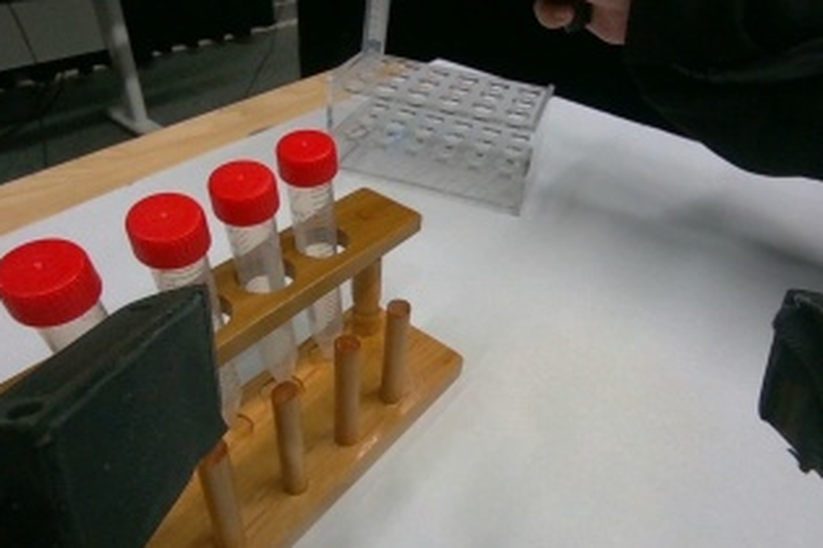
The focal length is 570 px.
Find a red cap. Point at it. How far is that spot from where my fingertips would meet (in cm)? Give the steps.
Where the fingertips would meet: pixel (484, 325), depth ≈ 11.4 cm
Red cap: pixel (45, 280), depth ≈ 13.2 cm
Ahead = object depth - fingertip depth = 13.2 - 11.4 = 1.8 cm
Right of the fingertips ≈ -10.1 cm
Down from the fingertips ≈ -0.9 cm
Distance = √(ahead² + right² + down²) = √(1.8² + (-10.1)² + (-0.9)²) = 10.3 cm
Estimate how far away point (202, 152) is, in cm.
49.1
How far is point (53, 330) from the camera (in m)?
0.138
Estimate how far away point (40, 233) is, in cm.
35.3
